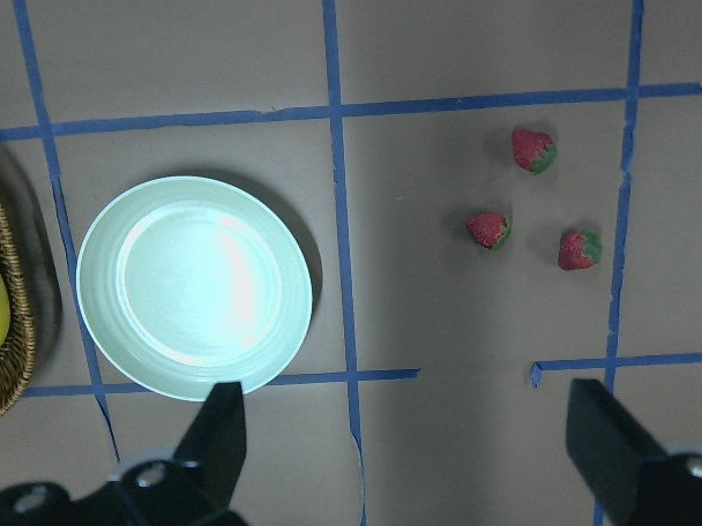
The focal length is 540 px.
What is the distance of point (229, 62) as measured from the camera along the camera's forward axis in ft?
1.404

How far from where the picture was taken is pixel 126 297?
1.559ft

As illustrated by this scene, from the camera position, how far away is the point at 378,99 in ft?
1.418

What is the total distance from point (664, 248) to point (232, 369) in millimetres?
395

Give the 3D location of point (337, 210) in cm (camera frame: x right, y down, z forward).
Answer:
(-1.1, -4.5, 45.8)

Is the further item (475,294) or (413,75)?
(475,294)

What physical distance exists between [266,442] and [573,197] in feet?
1.182

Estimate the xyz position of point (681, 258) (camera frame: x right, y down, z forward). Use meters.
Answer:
(0.289, -0.004, 0.462)

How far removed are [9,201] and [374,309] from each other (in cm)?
32.4

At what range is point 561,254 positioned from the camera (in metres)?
0.447

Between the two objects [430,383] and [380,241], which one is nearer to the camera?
[380,241]

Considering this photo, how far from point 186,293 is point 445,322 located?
23.0 centimetres

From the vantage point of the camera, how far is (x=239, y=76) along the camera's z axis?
431 millimetres

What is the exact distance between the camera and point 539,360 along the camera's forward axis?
0.492 m

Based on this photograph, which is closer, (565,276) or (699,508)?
(699,508)

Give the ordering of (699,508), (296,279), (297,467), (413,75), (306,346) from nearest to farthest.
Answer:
1. (699,508)
2. (413,75)
3. (296,279)
4. (306,346)
5. (297,467)

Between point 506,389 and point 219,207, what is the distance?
1.006ft

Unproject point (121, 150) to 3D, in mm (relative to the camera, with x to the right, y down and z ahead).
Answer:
(-188, -93, 449)

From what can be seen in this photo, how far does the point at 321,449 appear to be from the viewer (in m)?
0.523

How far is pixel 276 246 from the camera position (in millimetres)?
456

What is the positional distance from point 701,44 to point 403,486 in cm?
46.7

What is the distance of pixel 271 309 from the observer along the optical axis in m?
0.476

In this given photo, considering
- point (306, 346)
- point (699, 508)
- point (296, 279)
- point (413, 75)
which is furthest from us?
point (306, 346)
